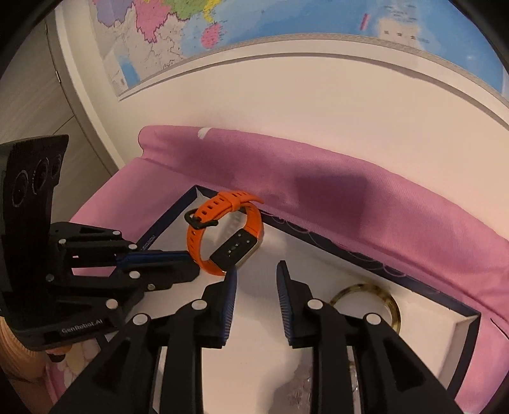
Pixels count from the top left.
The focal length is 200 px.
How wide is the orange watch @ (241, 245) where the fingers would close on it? 6.3 cm
